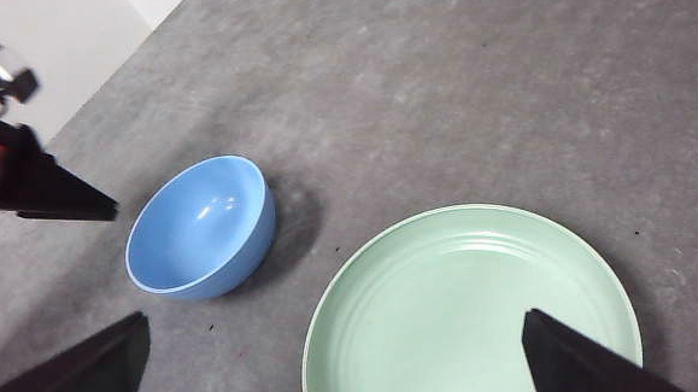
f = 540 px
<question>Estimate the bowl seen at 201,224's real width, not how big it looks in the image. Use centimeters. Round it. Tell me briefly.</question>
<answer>The bowl seen at 201,224 is approximately 13 cm in width.</answer>
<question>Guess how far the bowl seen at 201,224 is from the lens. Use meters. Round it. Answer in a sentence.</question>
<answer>Measured from the camera, the bowl seen at 201,224 is 0.51 m away.</answer>
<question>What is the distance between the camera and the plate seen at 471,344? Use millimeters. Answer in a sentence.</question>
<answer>The camera sees the plate seen at 471,344 at a depth of 341 mm.</answer>
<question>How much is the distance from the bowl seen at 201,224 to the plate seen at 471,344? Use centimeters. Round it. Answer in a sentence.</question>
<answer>The estimated distance from the plate seen at 471,344 to the bowl seen at 201,224 is 27 cm.</answer>
